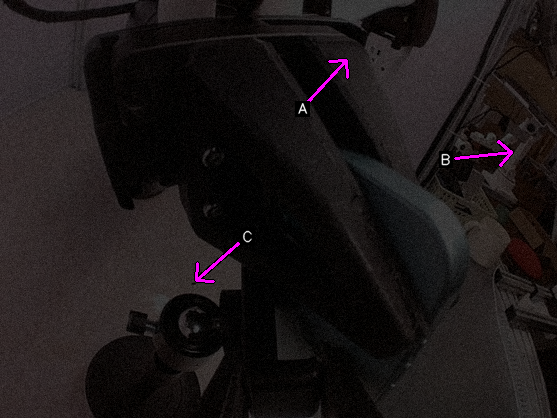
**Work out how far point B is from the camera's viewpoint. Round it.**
105 cm

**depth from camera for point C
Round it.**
39 cm

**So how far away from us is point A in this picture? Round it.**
7 cm

